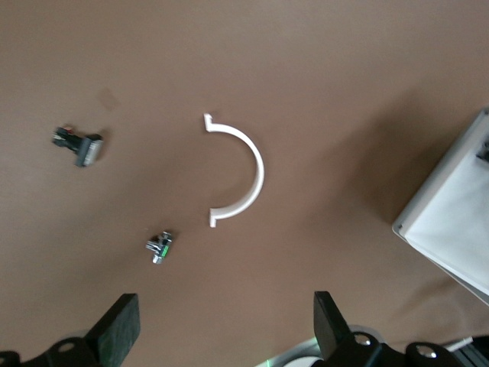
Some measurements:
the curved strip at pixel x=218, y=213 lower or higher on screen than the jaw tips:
Higher
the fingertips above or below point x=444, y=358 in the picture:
Above
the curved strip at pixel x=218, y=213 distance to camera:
52 centimeters
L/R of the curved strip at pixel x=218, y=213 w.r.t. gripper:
Left
